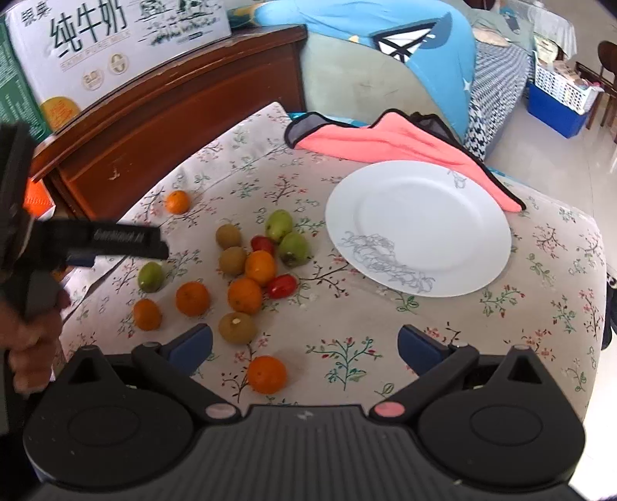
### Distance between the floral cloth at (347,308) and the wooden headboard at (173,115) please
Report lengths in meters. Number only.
0.345

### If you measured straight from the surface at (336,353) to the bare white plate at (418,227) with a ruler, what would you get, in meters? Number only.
0.160

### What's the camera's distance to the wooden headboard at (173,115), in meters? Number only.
0.340

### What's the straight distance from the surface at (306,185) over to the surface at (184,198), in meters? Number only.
0.162

